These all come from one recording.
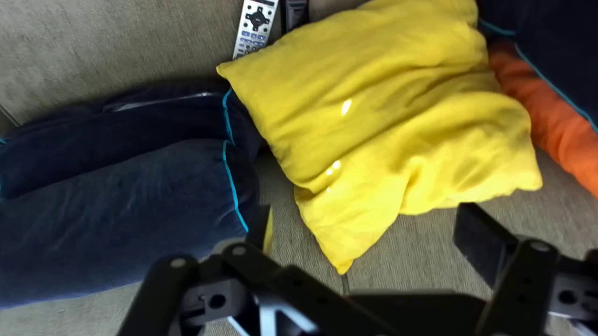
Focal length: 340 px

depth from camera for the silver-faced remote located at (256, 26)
About 0.546 m.
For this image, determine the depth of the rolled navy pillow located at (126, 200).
It's 0.460 m away.
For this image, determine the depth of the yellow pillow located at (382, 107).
The yellow pillow located at (382, 107) sits about 0.486 m away.
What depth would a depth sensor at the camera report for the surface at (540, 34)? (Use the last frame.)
Looks like 0.422 m.
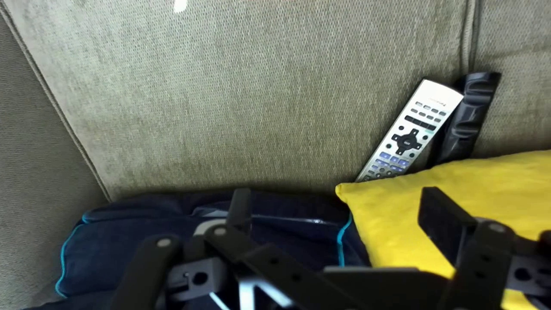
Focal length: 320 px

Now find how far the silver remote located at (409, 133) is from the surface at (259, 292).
About 0.329 m, straight-line.
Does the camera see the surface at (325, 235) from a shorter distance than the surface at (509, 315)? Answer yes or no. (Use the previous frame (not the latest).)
No.
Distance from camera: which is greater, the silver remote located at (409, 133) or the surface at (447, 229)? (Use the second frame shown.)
The silver remote located at (409, 133) is farther.
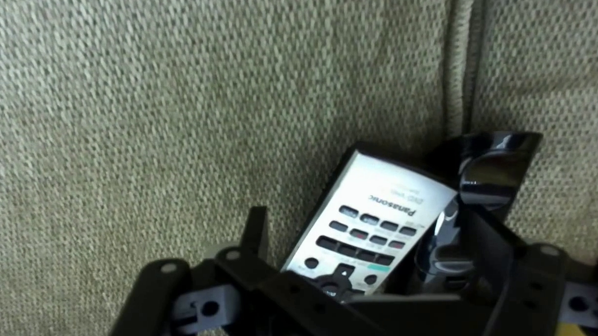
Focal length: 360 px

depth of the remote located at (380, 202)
Roughly 0.154 m.
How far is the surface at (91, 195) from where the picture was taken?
Estimated at 0.164 m.
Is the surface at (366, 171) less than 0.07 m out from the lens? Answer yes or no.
No.
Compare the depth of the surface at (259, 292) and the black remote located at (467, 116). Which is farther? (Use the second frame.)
It would be the black remote located at (467, 116).
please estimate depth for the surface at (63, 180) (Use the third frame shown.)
Looks like 0.160 m.
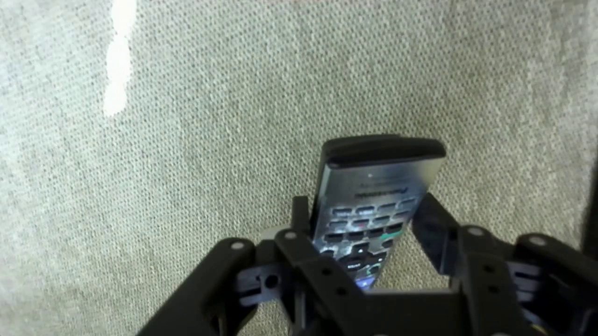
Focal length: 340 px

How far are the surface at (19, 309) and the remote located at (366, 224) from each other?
It's about 0.320 m.
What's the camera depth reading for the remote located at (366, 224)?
About 0.150 m.
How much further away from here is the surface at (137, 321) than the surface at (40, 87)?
It's 0.061 m deeper.
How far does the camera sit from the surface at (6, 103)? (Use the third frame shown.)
0.142 m from the camera.
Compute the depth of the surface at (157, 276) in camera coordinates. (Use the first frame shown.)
About 0.101 m from the camera.
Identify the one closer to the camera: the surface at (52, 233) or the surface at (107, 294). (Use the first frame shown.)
The surface at (52, 233) is the nearer one.
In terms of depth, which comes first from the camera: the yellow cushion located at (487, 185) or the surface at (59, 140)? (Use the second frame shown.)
The yellow cushion located at (487, 185) is nearer.
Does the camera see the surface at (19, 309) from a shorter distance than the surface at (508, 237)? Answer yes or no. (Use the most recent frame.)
No.
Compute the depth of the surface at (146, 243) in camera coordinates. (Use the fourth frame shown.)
Approximately 0.256 m.
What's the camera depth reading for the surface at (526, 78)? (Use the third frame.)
Estimated at 0.154 m.
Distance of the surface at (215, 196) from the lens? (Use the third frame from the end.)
I'd estimate 0.447 m.
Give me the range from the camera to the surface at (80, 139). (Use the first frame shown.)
It's about 0.550 m away.
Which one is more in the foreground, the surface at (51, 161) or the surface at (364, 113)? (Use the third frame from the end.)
The surface at (364, 113) is the nearer one.
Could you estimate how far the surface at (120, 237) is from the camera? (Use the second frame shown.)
Roughly 0.431 m.
